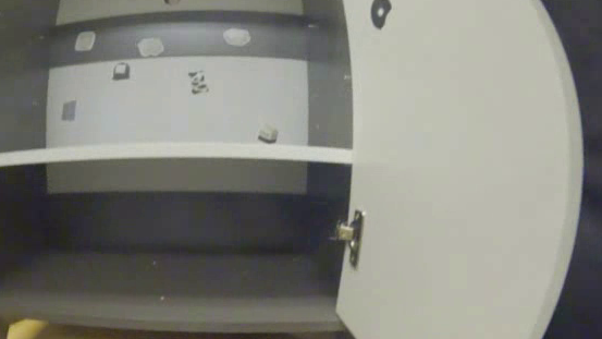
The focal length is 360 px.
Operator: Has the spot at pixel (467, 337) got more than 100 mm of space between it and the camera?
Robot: yes
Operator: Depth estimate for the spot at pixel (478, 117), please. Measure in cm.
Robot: 21 cm
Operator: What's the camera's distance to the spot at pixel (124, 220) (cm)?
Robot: 58 cm
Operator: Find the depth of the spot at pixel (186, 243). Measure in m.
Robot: 0.61 m
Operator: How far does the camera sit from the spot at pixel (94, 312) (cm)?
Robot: 30 cm
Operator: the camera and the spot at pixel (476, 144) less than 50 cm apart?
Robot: yes
